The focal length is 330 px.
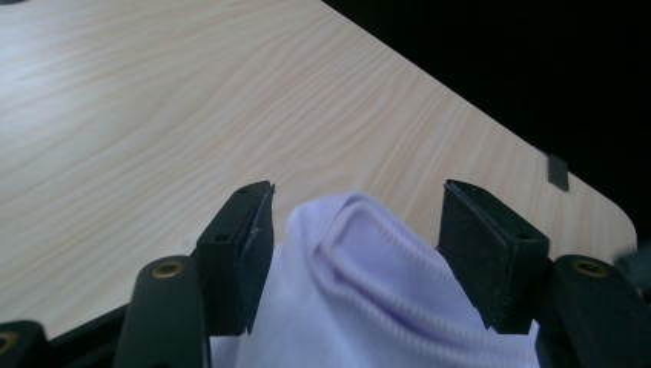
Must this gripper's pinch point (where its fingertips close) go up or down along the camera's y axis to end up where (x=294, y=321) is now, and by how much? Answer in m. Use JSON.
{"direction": "down", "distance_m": 0.063}

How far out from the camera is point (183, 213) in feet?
0.601

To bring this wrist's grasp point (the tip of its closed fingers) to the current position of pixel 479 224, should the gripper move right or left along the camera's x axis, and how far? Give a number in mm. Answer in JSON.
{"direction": "right", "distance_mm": 28}

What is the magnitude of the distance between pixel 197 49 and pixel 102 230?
0.162 m

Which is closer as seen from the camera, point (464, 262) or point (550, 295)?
point (550, 295)

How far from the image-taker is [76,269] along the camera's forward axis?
152mm

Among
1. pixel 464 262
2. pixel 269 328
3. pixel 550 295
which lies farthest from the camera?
pixel 269 328

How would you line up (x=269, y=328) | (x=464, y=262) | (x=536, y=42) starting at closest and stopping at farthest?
(x=464, y=262)
(x=269, y=328)
(x=536, y=42)

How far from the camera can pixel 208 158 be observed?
20.9cm

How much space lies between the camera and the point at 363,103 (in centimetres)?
29.1

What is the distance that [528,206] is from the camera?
282 millimetres

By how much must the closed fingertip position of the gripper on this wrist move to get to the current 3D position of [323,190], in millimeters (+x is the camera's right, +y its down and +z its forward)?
(-11, -3, 110)

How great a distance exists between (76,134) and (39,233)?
6.3 centimetres

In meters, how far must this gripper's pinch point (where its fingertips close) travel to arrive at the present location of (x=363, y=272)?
0.093

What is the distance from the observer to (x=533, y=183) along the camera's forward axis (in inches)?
11.90

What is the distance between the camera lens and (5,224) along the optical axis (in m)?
0.153

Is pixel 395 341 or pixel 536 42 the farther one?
pixel 536 42

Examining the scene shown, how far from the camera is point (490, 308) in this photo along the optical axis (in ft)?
0.255

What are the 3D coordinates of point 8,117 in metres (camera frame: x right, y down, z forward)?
(-0.174, -0.037, 0.182)

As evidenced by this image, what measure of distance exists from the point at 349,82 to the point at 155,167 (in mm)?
183

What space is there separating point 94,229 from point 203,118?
0.316 feet

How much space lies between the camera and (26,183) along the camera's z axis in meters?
0.166

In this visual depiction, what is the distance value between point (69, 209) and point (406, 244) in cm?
18.6

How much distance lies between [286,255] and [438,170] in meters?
0.150

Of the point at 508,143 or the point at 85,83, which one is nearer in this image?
the point at 85,83

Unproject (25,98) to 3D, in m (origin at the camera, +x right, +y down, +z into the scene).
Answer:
(-0.174, -0.050, 0.191)

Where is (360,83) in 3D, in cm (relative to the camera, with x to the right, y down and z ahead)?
(3.2, -9.3, 30.7)
